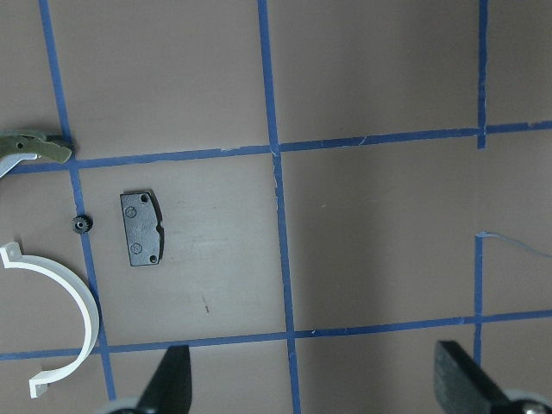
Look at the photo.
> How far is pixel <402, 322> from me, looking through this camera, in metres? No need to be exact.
0.51
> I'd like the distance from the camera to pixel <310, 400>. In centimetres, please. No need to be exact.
53
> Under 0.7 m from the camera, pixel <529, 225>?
Yes.
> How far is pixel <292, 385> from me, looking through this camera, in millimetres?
527
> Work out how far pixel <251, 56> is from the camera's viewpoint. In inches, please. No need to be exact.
18
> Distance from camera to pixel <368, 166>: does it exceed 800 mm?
No.
